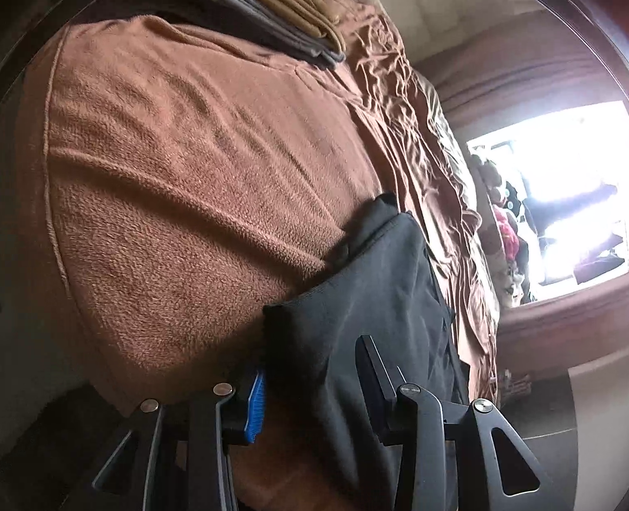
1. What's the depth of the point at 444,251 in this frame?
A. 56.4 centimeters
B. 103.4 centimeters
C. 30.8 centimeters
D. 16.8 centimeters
A
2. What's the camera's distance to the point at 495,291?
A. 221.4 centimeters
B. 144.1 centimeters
B
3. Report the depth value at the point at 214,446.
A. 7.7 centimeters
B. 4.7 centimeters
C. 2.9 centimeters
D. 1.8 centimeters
B
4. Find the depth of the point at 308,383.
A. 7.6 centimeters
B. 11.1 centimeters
B
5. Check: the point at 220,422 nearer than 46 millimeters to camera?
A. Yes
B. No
B
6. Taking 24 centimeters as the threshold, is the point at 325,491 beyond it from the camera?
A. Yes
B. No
B
